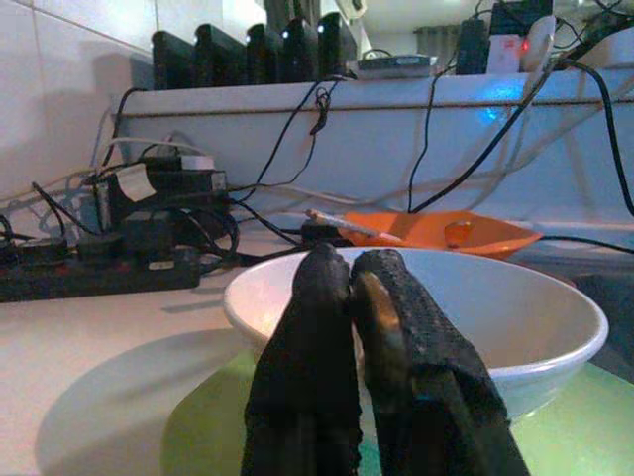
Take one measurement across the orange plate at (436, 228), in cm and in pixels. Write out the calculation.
Physical size ≈ 19.6 cm
Endpoints: (344, 217), (535, 241)
Size in the image = sqrt((535 - 344)^2 + (241 - 217)^2) = 193 px
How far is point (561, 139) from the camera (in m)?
0.524
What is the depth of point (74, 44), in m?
0.609
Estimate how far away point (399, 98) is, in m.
0.552
